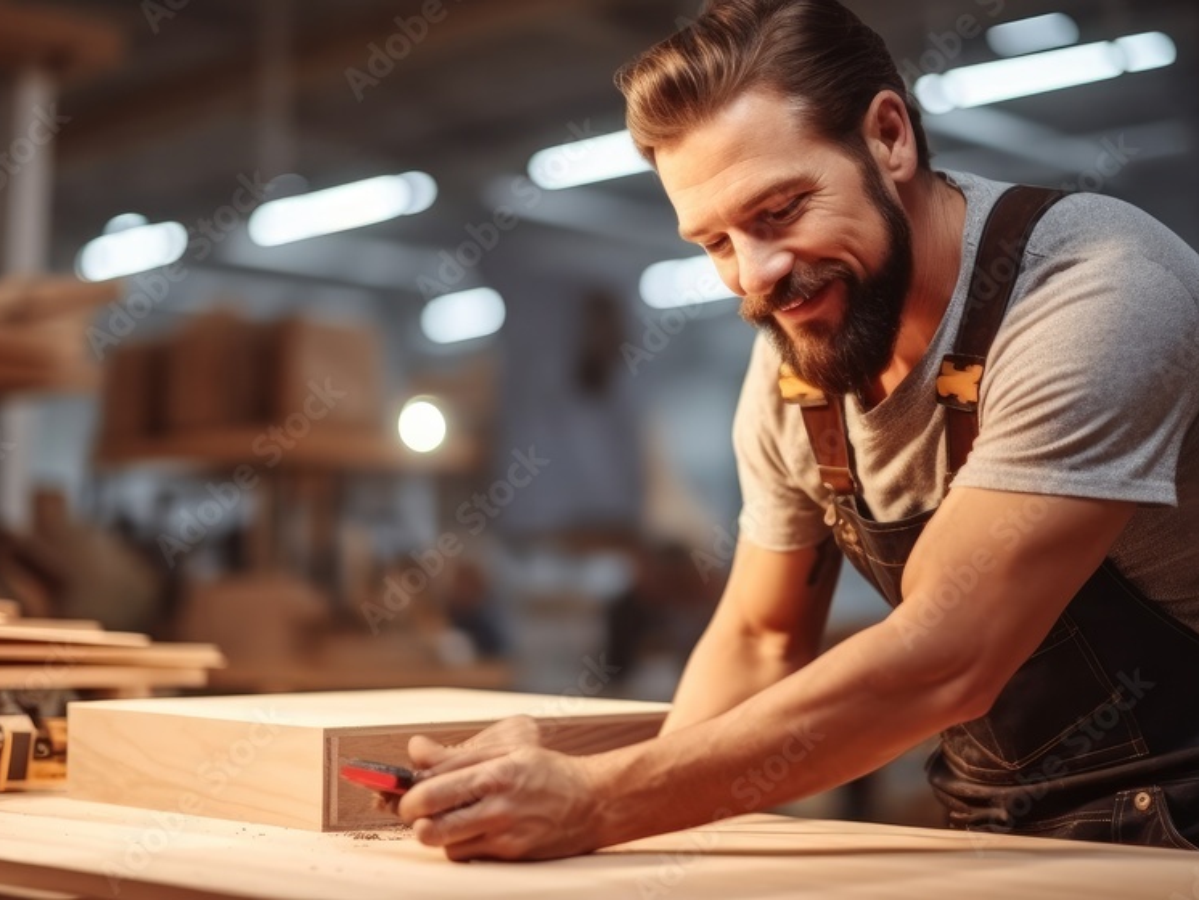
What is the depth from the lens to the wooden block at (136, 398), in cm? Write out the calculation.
Edges: (135, 343), (130, 439)
Actual size across the view ~ 27.8 cm
Size in the image = sqrt((135 - 130)**2 + (439 - 343)**2) = 96 px
Focal length ~ 1440 px
Distance = focal length * actual size / size in the image = 1440 * 27.8 / 96 = 417.0 cm
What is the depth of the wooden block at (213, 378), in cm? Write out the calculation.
Edges: (213, 312), (213, 429)
Actual size across the view ~ 32.9 cm
Size in the image = 429 - 312 = 117 px
Distance = focal length * actual size / size in the image = 1440 * 32.9 / 117 = 404.9 cm
